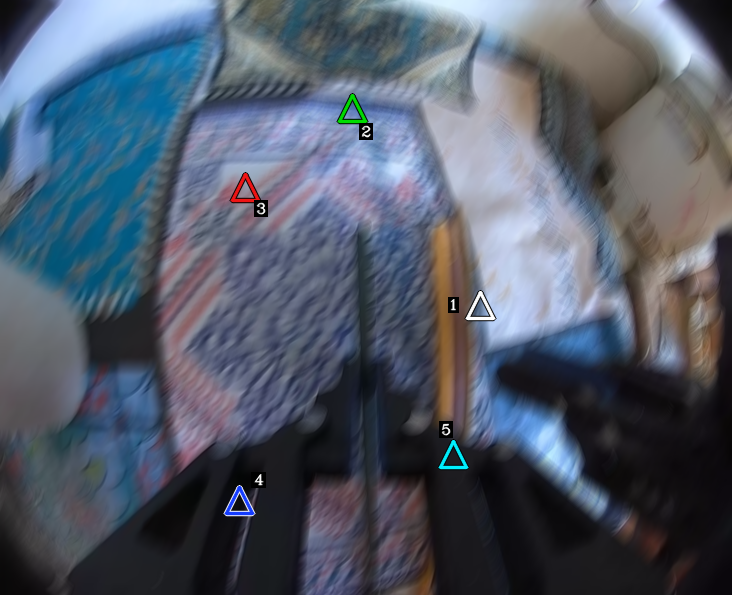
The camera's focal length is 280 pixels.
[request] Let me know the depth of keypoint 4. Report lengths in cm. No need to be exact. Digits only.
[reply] 5
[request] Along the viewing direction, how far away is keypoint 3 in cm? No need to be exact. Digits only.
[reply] 14
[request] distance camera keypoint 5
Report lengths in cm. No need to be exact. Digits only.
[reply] 6
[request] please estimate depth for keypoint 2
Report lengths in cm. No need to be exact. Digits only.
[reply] 17
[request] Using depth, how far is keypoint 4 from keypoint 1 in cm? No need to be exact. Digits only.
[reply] 15
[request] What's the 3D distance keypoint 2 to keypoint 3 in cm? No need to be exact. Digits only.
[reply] 10
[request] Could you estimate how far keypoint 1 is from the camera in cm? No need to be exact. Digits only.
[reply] 15
